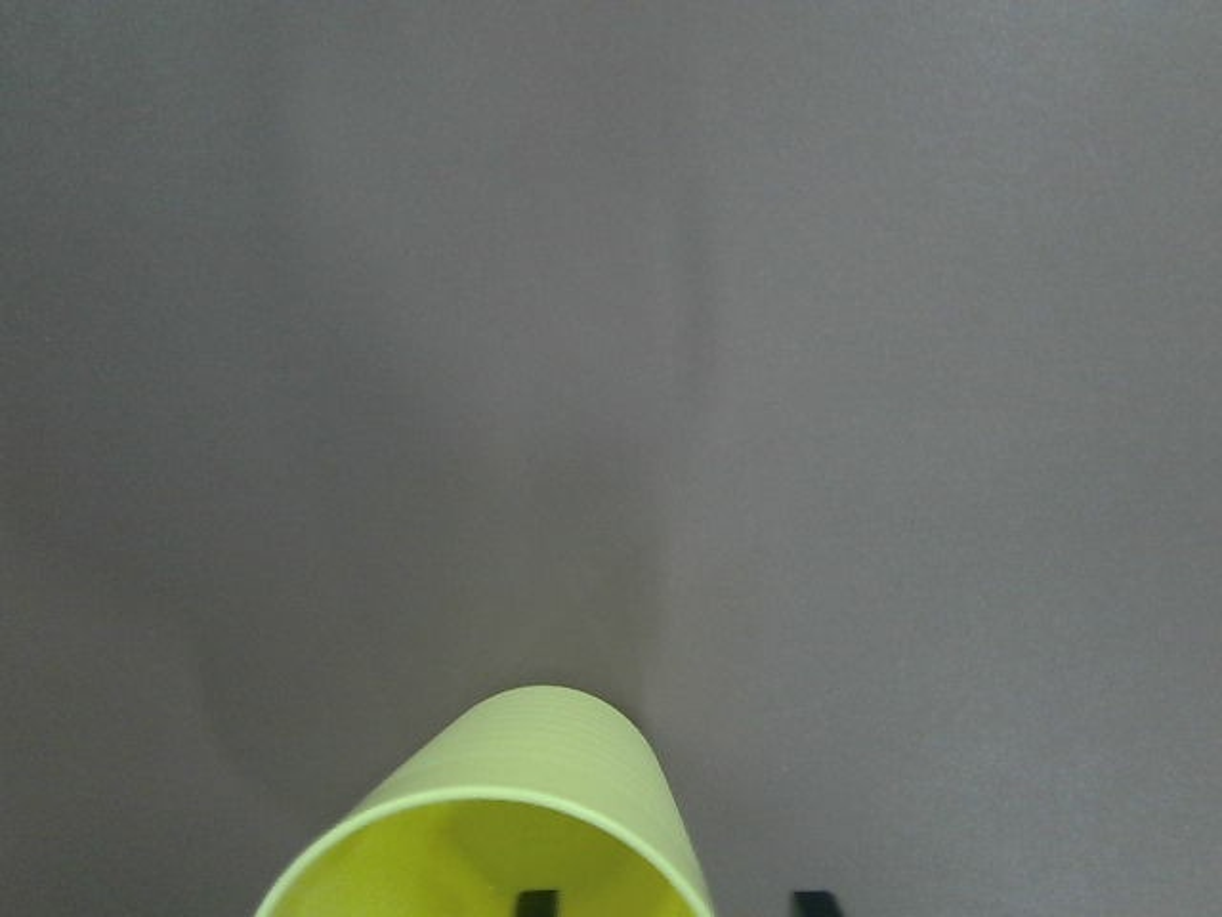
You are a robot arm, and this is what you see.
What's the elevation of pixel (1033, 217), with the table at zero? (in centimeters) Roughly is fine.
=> 0
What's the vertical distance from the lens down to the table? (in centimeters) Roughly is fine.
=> 21
